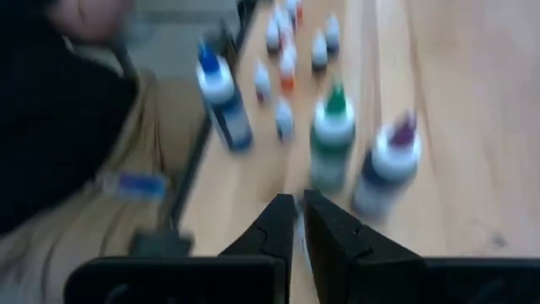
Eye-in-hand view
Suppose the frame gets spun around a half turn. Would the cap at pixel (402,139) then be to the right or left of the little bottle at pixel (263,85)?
left
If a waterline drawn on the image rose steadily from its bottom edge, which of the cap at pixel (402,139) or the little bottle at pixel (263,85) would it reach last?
the little bottle
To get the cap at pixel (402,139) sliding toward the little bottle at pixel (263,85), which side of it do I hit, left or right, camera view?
right
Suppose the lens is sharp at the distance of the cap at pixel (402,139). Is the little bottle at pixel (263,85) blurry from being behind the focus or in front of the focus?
behind the focus
